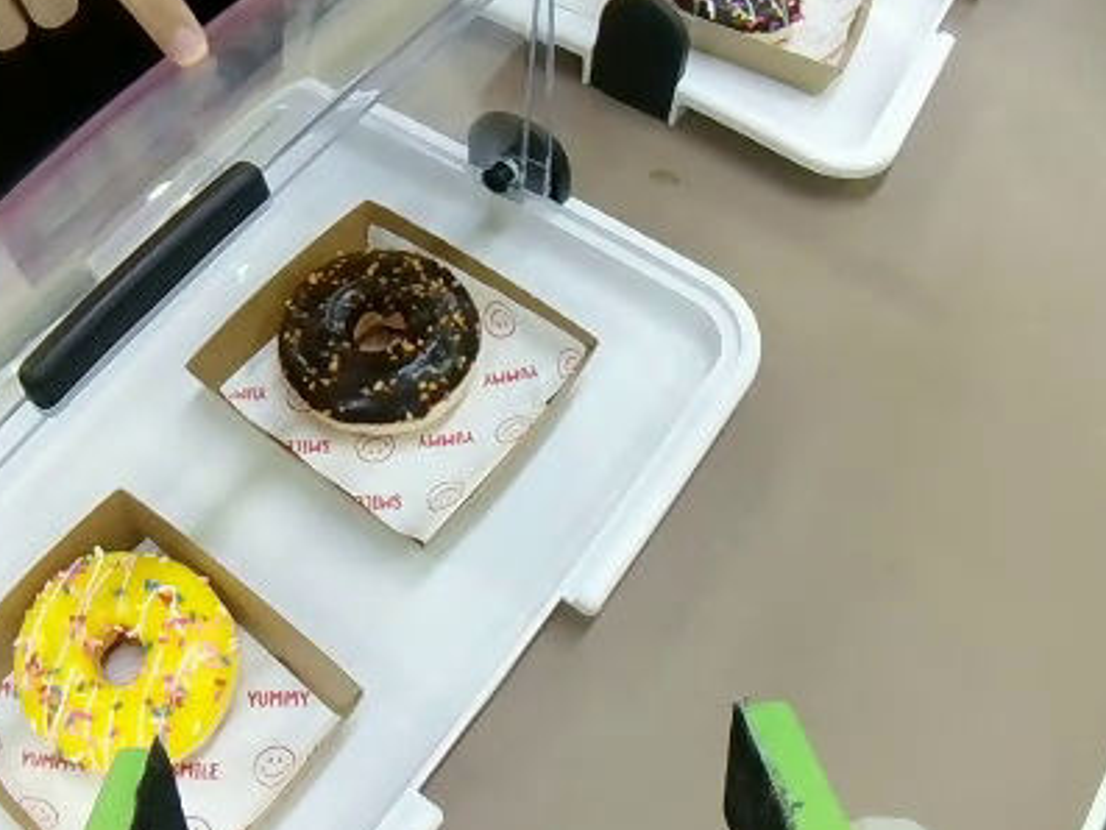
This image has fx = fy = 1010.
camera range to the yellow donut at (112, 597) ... 395 millimetres
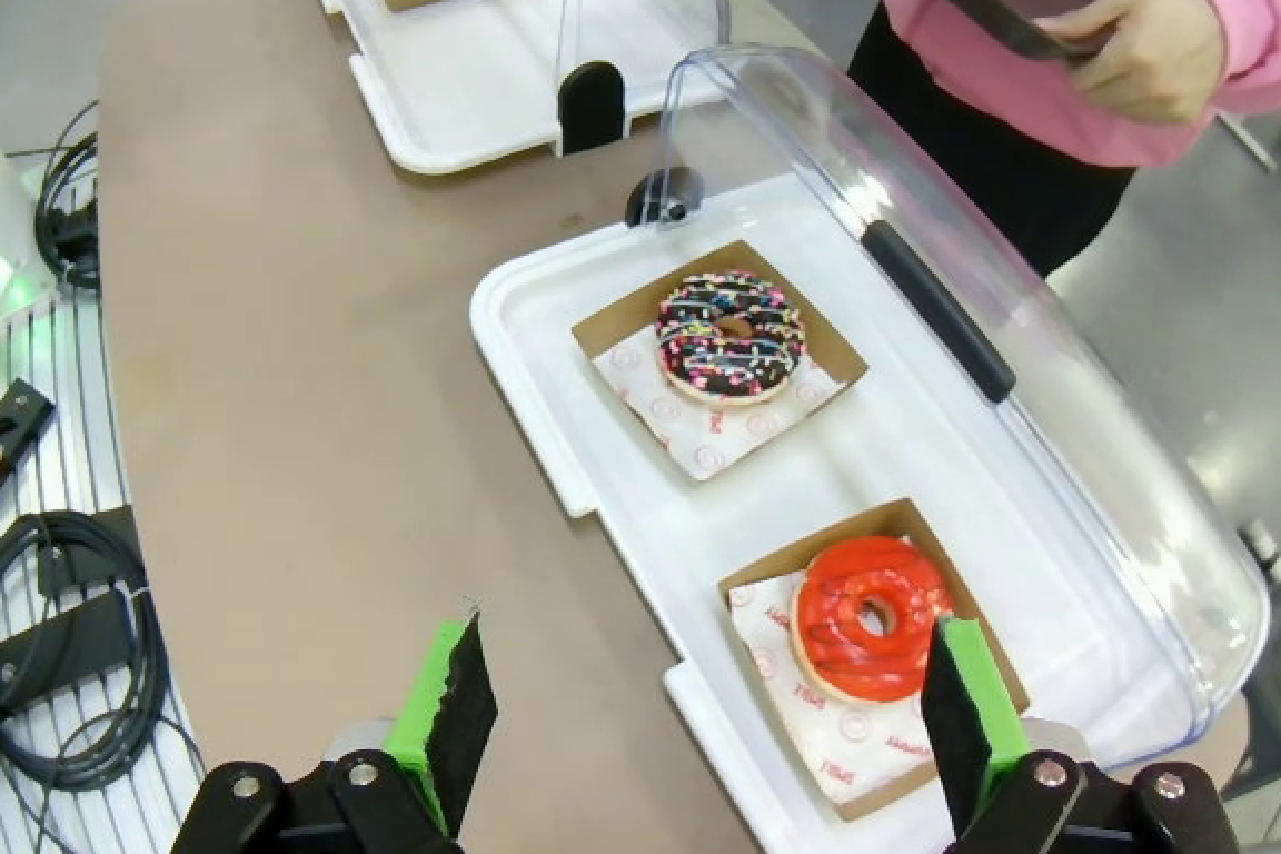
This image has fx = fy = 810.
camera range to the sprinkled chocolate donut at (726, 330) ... 494 millimetres
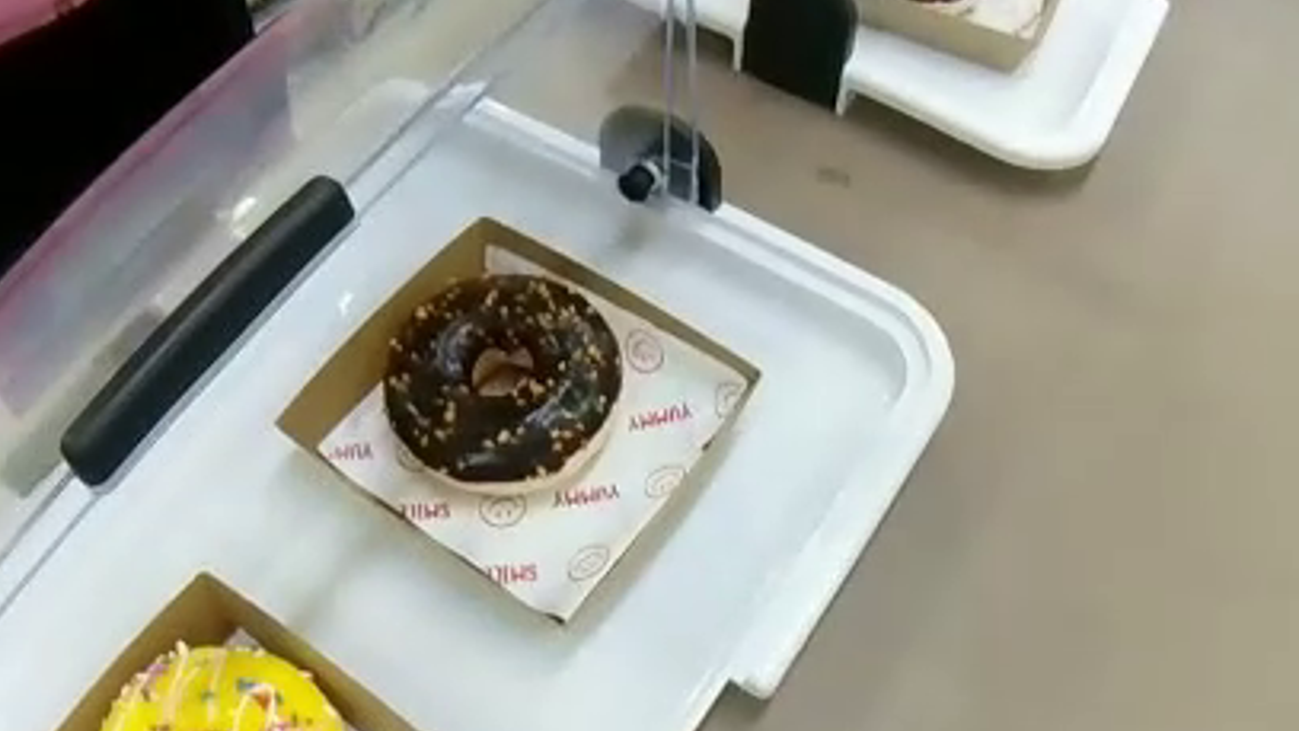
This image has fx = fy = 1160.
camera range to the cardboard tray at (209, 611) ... 405 millimetres
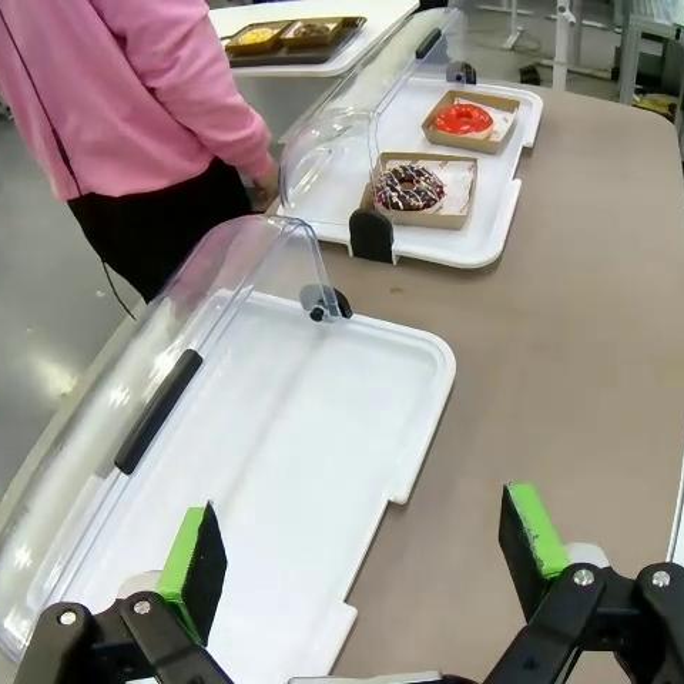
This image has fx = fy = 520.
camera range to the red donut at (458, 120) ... 735 millimetres
